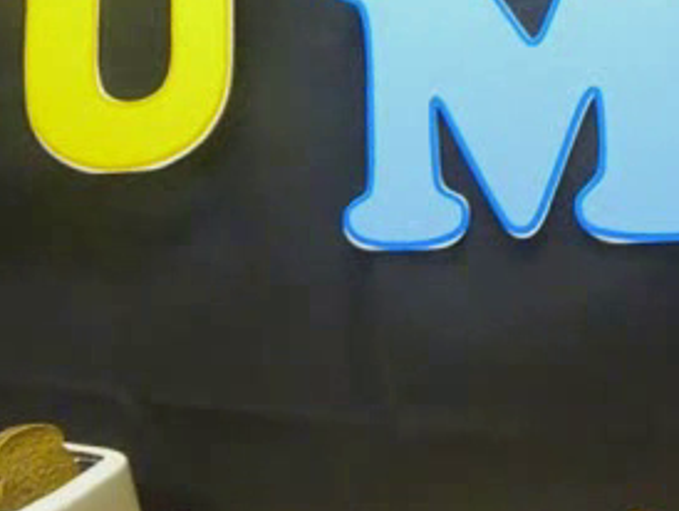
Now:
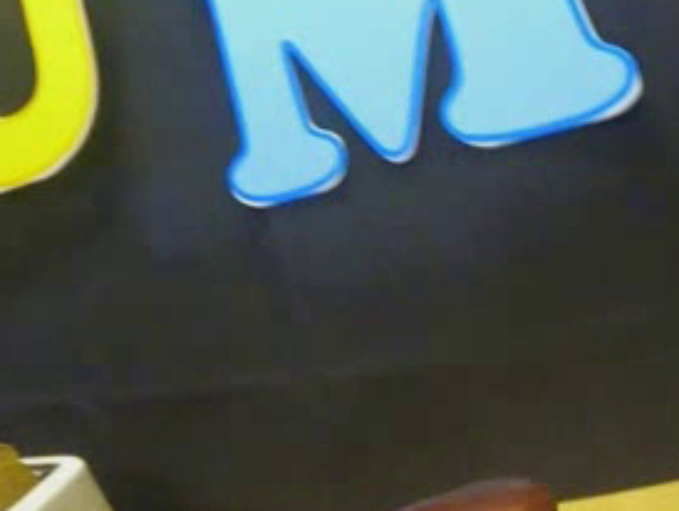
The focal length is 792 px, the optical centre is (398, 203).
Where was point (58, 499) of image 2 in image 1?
[96, 493]
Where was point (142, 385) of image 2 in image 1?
[193, 395]
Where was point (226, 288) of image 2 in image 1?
[309, 321]
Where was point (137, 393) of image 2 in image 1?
[185, 401]
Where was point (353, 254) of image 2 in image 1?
[449, 315]
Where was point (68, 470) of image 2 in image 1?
[109, 464]
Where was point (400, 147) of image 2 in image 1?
[525, 224]
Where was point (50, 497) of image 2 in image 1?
[89, 489]
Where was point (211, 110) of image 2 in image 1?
[342, 145]
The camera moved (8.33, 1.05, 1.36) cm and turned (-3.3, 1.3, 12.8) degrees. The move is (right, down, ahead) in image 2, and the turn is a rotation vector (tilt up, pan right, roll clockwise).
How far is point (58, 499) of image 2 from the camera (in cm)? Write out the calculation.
Same point in image 1: (96, 493)
Lens distortion: too large to triangulate
Depth by eye ≈ 58.5 cm
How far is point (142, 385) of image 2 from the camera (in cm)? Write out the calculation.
Same point in image 1: (193, 395)
Lens distortion: too large to triangulate
Depth by eye ≈ 74.5 cm
